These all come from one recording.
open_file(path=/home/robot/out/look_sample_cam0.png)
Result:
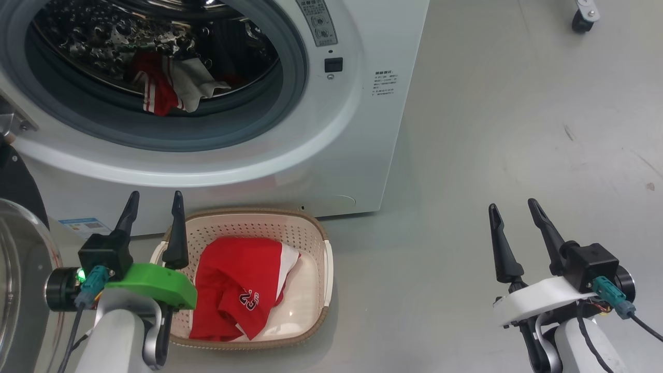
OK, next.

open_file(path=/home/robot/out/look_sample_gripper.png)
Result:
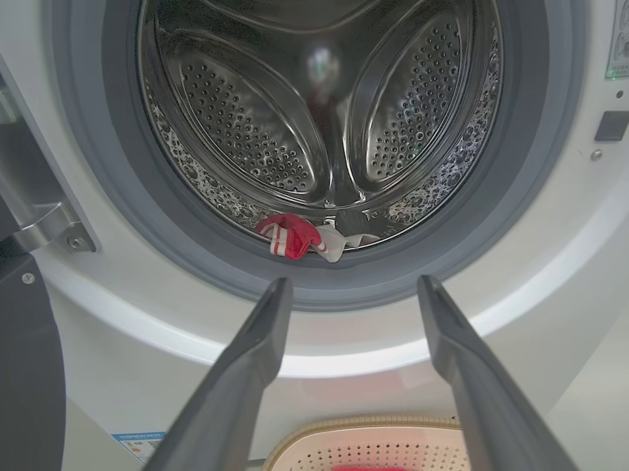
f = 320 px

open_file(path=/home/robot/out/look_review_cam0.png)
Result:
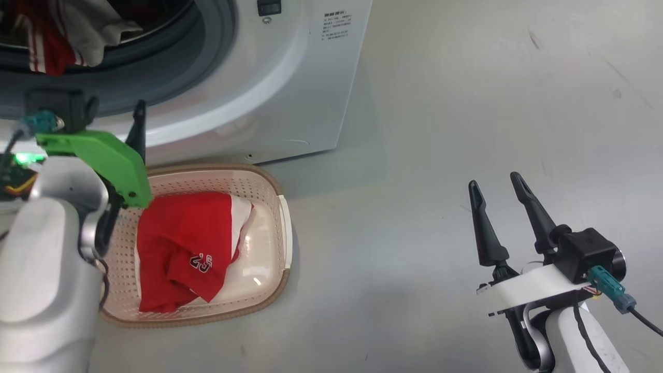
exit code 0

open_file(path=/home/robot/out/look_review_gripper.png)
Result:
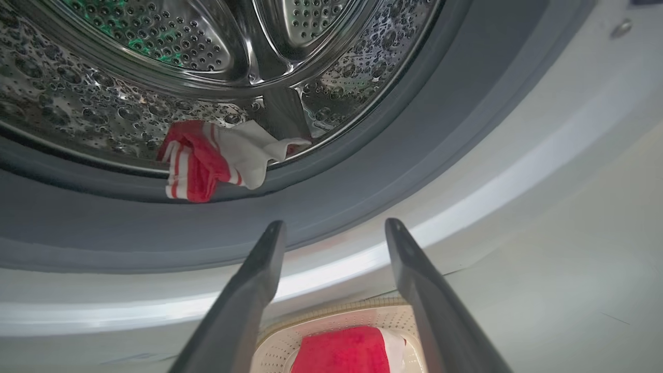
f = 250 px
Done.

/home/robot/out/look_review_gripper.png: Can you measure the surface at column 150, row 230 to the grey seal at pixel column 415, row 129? About 0.174 m, straight-line.
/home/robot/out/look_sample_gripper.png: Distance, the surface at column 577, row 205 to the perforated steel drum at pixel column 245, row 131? It's about 0.450 m.
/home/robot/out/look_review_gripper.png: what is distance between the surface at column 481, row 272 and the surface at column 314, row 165 I get 0.427 m.
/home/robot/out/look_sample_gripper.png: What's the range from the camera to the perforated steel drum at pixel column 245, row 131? I'd say 0.517 m.
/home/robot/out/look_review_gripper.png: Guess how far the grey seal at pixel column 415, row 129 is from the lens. It's roughly 0.143 m from the lens.
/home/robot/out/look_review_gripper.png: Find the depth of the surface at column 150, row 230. Roughly 0.160 m from the viewpoint.
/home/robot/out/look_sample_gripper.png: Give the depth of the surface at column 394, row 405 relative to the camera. It's roughly 0.355 m from the lens.
